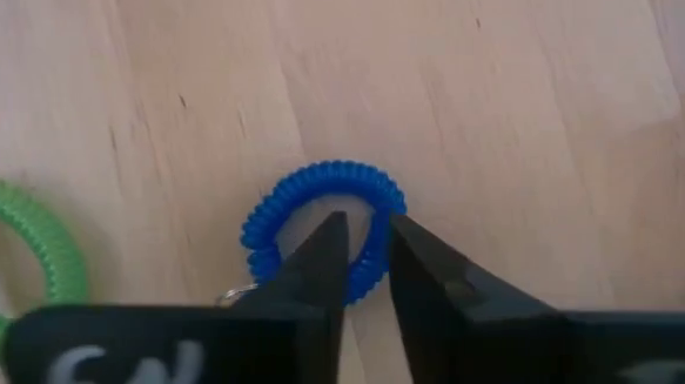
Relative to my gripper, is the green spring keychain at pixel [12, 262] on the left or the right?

Left

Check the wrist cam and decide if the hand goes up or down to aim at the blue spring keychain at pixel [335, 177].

Up

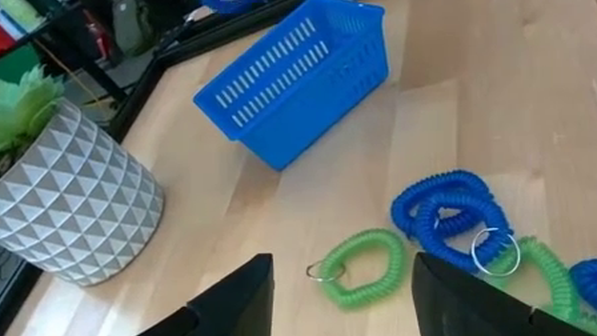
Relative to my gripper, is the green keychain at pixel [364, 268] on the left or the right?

Right

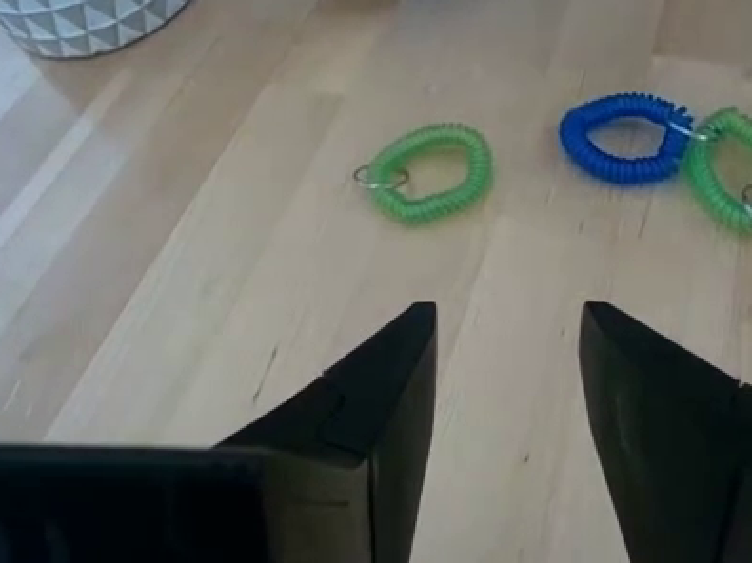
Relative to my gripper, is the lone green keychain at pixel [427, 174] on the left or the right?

Left

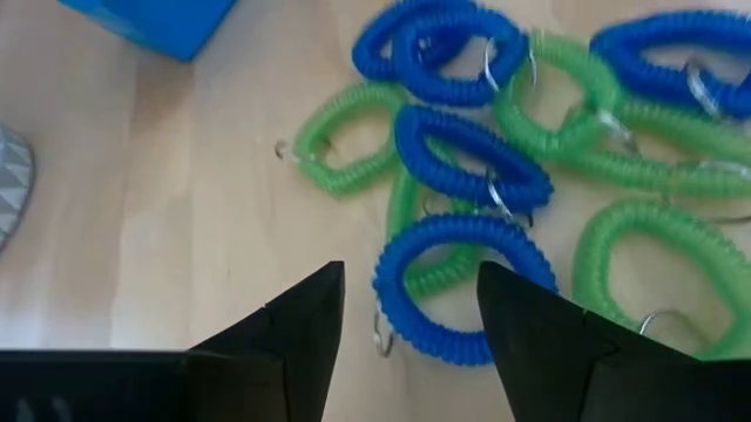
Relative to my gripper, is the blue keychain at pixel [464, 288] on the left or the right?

Right

